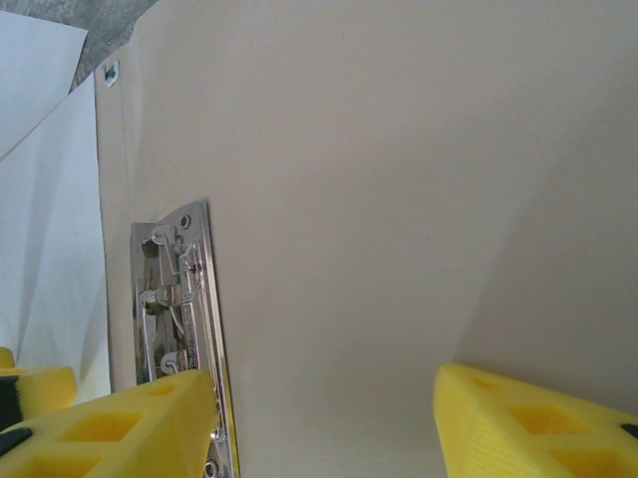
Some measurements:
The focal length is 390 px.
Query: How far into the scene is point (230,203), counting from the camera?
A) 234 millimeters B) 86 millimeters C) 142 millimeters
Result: C)
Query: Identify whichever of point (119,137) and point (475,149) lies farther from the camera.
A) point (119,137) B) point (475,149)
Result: A)
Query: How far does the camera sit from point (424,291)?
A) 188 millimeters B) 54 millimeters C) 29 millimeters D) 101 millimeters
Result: D)
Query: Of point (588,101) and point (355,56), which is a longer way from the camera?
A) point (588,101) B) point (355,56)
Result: B)
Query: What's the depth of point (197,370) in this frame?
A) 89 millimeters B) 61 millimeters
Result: A)
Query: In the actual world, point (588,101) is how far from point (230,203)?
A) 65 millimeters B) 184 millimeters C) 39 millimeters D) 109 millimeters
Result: D)
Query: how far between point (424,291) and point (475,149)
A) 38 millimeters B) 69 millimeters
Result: A)
